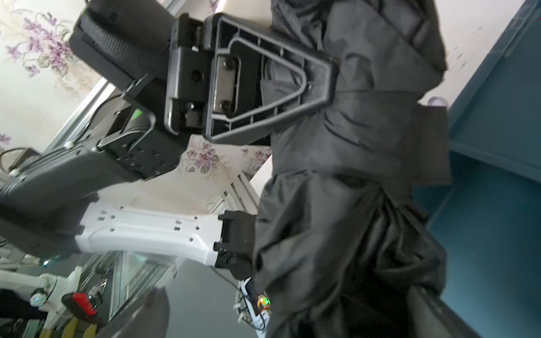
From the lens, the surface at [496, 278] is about 8 in away.
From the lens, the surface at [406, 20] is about 3 in away.
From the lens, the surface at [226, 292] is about 23 in away.
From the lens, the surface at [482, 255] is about 8 in away.
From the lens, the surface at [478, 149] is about 7 in away.
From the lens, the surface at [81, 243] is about 16 in away.
